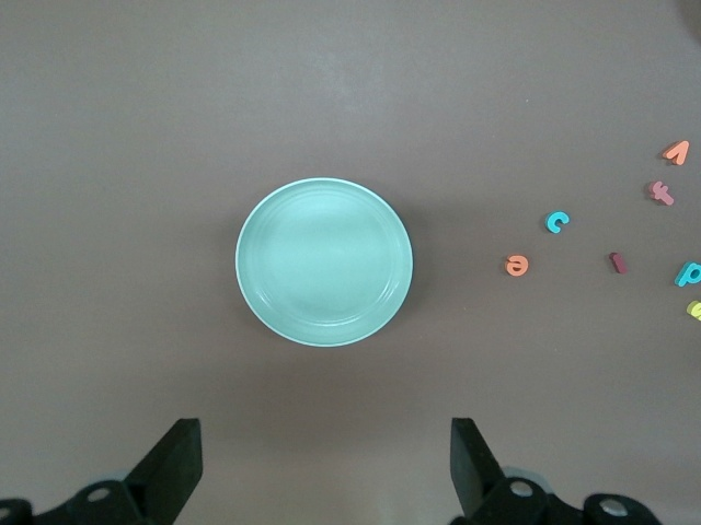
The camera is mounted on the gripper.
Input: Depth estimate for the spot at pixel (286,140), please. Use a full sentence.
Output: The spot at pixel (286,140) appears at a camera distance of 460 mm.
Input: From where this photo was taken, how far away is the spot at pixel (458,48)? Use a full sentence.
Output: Measured from the camera, the spot at pixel (458,48) is 435 mm away.
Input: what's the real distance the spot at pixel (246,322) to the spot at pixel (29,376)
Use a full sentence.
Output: As the crow flies, the spot at pixel (246,322) to the spot at pixel (29,376) is 293 mm.
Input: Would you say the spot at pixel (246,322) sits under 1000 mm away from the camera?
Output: yep
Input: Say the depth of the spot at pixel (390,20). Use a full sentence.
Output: The spot at pixel (390,20) has a depth from the camera of 427 mm.
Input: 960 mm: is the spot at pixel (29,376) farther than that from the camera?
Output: nope
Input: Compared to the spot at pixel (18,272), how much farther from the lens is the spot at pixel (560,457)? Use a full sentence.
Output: From the camera, the spot at pixel (560,457) is more distant than the spot at pixel (18,272) by 92 mm.
